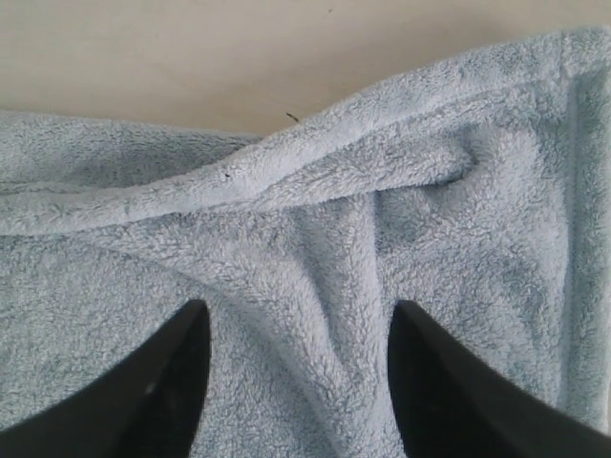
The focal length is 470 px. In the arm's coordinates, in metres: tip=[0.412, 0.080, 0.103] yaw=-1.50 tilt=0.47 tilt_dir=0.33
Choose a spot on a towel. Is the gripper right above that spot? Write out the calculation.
Towel: pixel (449, 190)
Going straight down, the gripper lands at: (326, 299)
Gap right in the picture ≈ 0.057 m
Gap up in the picture ≈ 0.053 m
Picture right, in the arm's axes = (cos(yaw), sin(yaw)) = (cos(-1.50), sin(-1.50)) = (0.071, -0.997)
Picture up, in the arm's axes = (-sin(yaw), cos(yaw)) = (0.997, 0.071)
Move = gap right * picture right + gap up * picture up = 0.057 * (0.071, -0.997) + 0.053 * (0.997, 0.071) = (0.057, -0.053) m
Target = tip + move = (0.412, 0.080) + (0.057, -0.053) = (0.469, 0.027) m
Distance to move = sqrt(0.057^2 + (-0.053)^2) = 0.078 m
Lined up (within 0.02 m)? 0.078 >= 0.02, so no
